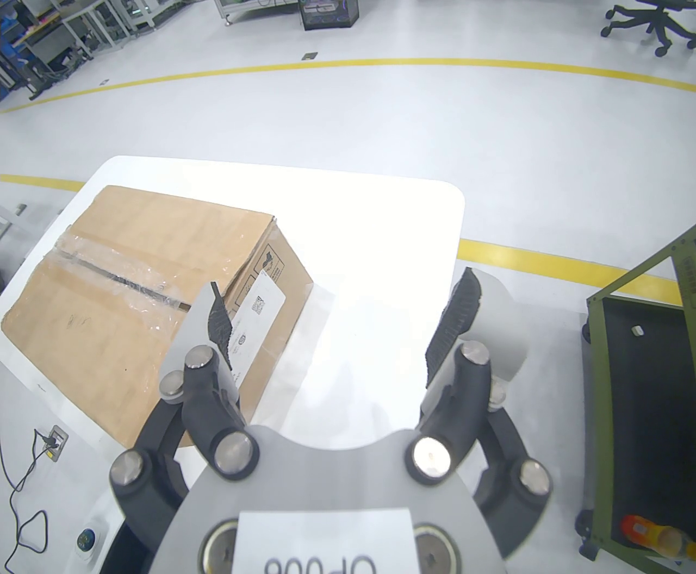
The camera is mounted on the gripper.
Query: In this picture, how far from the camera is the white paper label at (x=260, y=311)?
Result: 303 mm.
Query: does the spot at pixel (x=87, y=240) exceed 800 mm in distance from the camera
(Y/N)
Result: N.
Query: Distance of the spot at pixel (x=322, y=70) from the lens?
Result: 1964 mm.
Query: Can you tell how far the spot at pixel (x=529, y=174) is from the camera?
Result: 1203 mm.
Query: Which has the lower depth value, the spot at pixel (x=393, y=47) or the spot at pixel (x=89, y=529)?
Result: The spot at pixel (x=89, y=529).
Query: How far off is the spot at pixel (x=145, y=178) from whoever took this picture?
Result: 665 mm.
